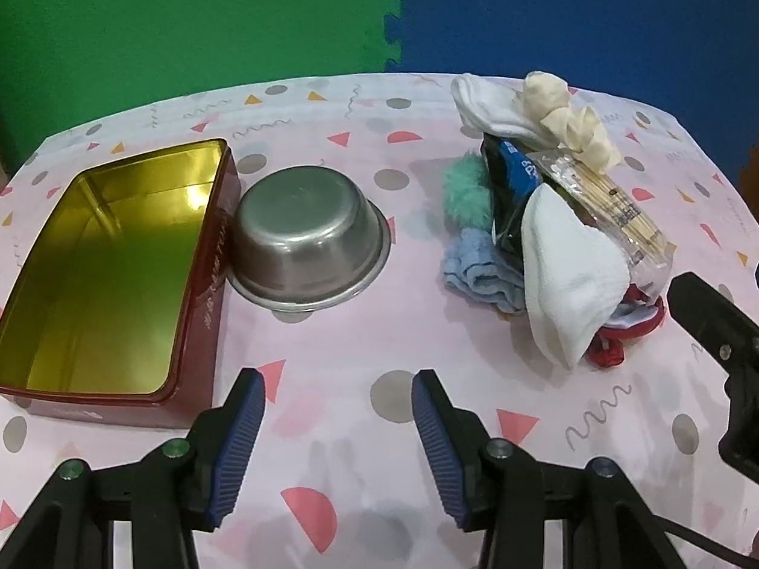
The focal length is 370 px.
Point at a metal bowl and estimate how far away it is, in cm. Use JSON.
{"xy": [311, 243], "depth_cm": 23.5}
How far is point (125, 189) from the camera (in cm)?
33.2
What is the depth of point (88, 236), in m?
0.312
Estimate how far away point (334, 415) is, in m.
0.199
